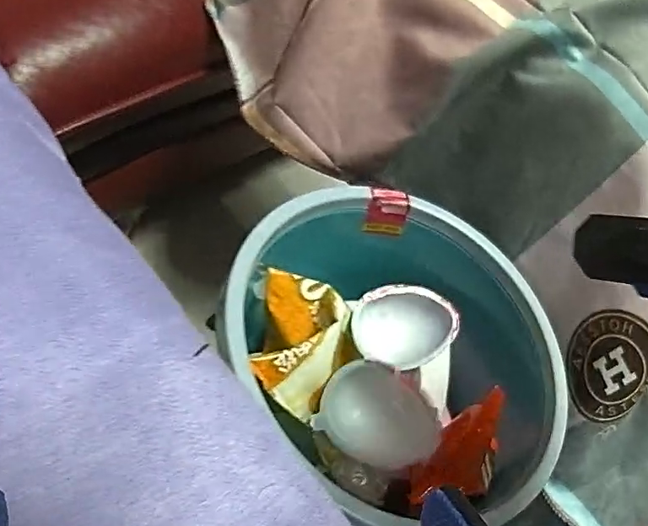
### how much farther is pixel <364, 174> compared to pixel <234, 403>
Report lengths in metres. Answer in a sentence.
Pixel <364, 174> sits deeper in the scene than pixel <234, 403>, by 0.26 m.

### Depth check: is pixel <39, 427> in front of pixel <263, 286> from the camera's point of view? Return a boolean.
True

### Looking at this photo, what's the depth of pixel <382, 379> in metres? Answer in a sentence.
The picture puts pixel <382, 379> at a depth of 0.30 m.

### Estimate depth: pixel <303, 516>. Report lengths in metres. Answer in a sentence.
Relative to the camera, pixel <303, 516> sits at a depth of 0.16 m.

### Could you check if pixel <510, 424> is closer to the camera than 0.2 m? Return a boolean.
False

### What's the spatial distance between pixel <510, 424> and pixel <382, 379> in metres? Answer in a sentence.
Going straight from pixel <510, 424> to pixel <382, 379> covers 0.12 m.

